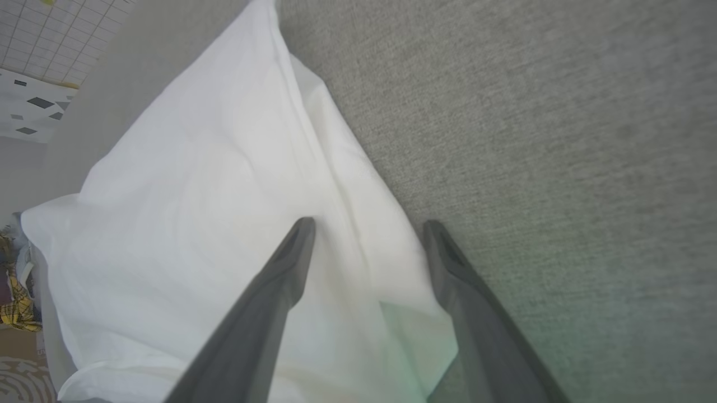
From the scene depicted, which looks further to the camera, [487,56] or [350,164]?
[350,164]

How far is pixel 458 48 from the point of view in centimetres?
9.5

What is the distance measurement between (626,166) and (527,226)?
29 millimetres

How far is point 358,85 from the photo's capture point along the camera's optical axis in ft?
0.377

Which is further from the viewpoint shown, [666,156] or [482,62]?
[482,62]

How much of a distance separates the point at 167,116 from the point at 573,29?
0.647 feet

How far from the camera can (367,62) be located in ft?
0.371

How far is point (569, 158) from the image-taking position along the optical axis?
0.257 ft

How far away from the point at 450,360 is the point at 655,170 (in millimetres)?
81

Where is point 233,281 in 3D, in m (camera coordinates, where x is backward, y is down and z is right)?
(-0.132, 0.039, -0.061)

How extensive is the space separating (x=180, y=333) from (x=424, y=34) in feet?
0.628

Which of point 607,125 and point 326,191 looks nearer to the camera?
point 607,125

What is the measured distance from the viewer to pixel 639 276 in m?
0.071

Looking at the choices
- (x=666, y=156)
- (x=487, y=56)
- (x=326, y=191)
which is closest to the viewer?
(x=666, y=156)

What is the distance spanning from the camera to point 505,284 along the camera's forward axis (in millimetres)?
87

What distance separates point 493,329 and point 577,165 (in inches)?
2.06

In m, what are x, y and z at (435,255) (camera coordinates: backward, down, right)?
(-0.087, 0.017, 0.024)

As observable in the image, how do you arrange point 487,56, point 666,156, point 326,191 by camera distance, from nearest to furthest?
point 666,156, point 487,56, point 326,191

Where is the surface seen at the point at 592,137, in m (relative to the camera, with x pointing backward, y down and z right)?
(-0.075, -0.018, 0.065)

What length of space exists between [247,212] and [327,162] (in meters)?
0.046

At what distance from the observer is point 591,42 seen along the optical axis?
0.076 m

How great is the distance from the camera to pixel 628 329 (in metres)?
0.072

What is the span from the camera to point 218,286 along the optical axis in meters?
0.136
